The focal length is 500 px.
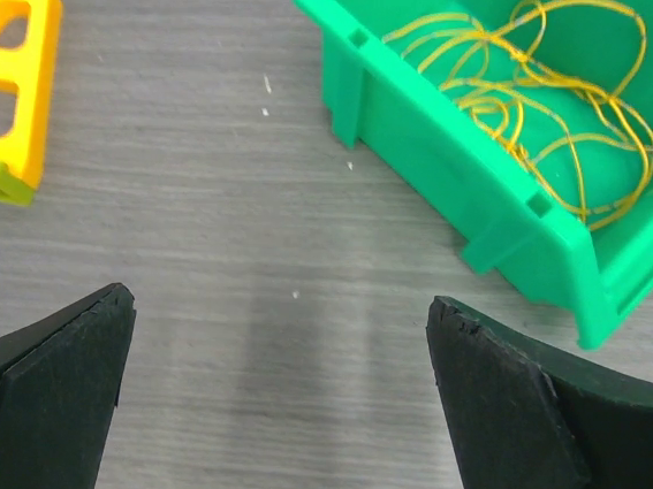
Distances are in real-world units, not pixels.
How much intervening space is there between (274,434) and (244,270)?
0.077 m

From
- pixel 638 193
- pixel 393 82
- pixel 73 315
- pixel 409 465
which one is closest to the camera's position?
pixel 73 315

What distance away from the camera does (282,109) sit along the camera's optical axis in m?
0.269

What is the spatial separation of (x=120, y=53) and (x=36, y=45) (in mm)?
44

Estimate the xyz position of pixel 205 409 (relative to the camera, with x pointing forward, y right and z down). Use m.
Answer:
(0.222, -0.055, 0.075)

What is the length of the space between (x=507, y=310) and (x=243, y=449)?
0.136m

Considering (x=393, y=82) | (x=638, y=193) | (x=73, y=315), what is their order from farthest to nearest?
(x=638, y=193)
(x=393, y=82)
(x=73, y=315)

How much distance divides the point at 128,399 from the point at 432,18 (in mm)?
249

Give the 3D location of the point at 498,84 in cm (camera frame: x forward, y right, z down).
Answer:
(26.6, 8.9, -8.3)

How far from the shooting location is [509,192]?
172 millimetres

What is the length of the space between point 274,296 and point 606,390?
17.3cm

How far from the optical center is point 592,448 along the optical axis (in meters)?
0.073

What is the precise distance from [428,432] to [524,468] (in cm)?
13.5

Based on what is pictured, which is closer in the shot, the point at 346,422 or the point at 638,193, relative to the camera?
the point at 346,422

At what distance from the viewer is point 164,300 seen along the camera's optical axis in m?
0.237

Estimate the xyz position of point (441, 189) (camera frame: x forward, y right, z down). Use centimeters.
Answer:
(22.6, 5.1, -2.5)

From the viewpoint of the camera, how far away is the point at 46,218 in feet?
0.818

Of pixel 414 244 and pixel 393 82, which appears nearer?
pixel 393 82

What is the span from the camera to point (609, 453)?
0.069m

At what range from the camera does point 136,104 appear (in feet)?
0.886

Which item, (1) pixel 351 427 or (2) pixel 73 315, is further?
(1) pixel 351 427

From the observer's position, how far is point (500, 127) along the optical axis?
25.1 centimetres

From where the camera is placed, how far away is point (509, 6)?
0.261m
